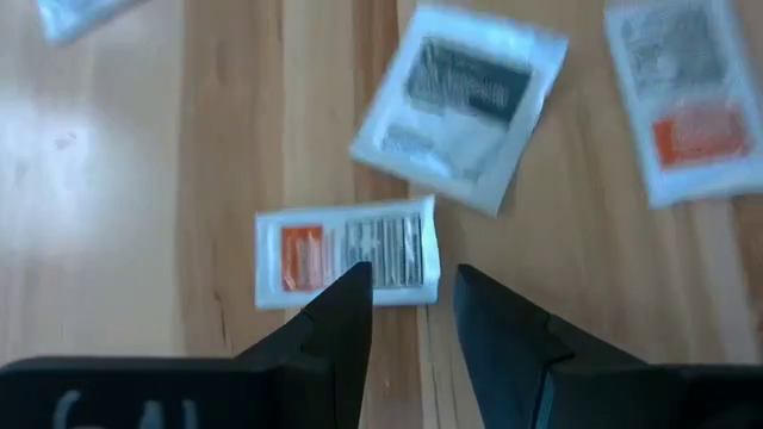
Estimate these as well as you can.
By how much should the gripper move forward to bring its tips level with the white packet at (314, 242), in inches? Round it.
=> Roughly 1 inch ahead of the tips.
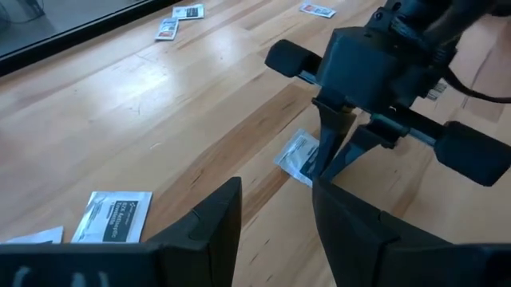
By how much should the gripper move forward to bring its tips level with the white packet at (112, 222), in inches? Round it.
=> Roughly 4 inches ahead of the tips.
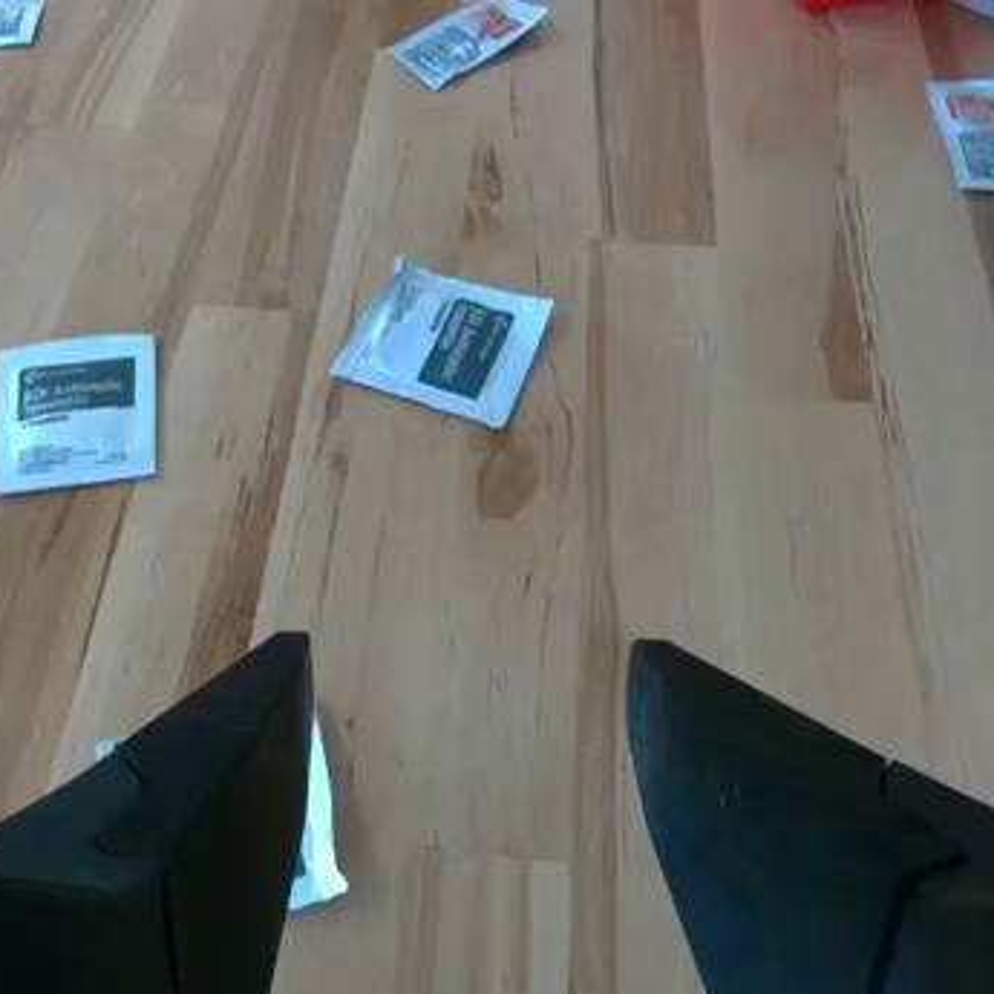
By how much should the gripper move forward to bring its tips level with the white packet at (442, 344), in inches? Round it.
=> Roughly 8 inches ahead of the tips.
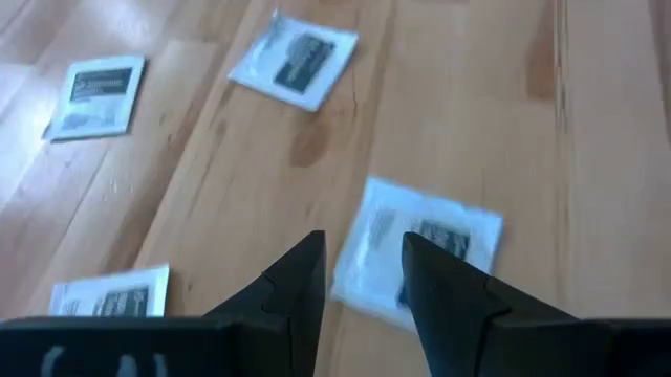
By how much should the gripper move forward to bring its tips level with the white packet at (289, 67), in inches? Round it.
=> Roughly 4 inches ahead of the tips.
